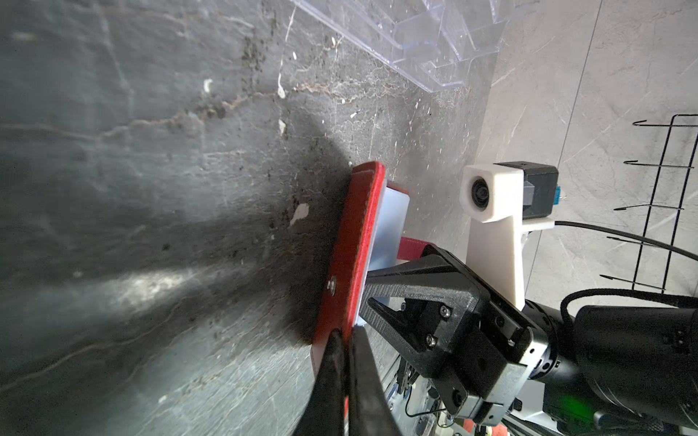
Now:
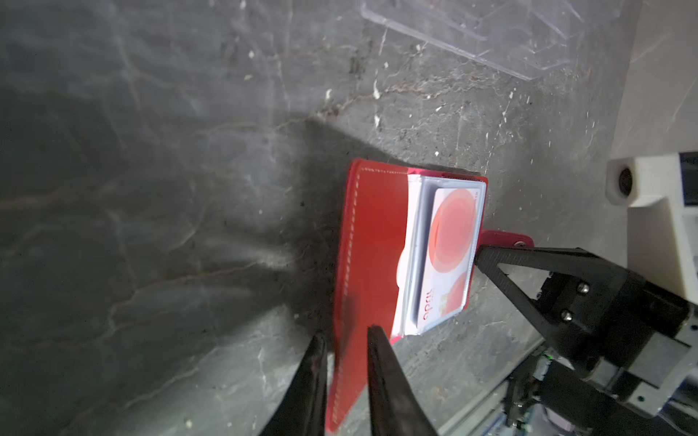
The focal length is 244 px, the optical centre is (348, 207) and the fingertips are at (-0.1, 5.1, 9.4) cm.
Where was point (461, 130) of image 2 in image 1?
[374, 138]
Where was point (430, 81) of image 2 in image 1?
[345, 83]
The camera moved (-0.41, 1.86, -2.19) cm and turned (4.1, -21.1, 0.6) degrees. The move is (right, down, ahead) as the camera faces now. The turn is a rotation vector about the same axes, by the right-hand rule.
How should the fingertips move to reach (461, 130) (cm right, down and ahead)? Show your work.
Same point in image 1: (374, 138)
Lens distortion: small
Without the rotation = (374, 138) rotated by (-4.1, 21.1, -0.6) degrees = (471, 149)
Parallax in y = 149 - 130 = 19 px
Pixels from centre = 149 - 207 = -58 px
Depth = (focal length * move down - pixels from centre * move ahead) / parallax = (244 * 1.86 - (-58) * (-2.19)) / 19 = (453.84 - 127.02) / 19 = 326.82 / 19 = 17.2 cm
Right of the camera ≈ 7.9 cm
Down from the camera ≈ -5.1 cm
Offset = (right, down, depth) - fingertips = (7.9, -5.1, 17.2) - (-0.1, 5.1, 9.4) = (8.0, -10.2, 7.8) cm
If I closed now, would that point be between the fingertips? no
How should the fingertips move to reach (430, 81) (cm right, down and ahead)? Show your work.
Same point in image 1: (345, 83)
Lens distortion: small, but non-square pixels can throw off triangulation
Estimated depth ≈ 14.6 cm
Right of the camera ≈ 4.9 cm
Down from the camera ≈ -7.0 cm
Offset = (right, down, depth) - fingertips = (4.9, -7.0, 14.6) - (-0.1, 5.1, 9.4) = (5.0, -12.1, 5.2) cm
If I closed now, would that point be between the fingertips? no
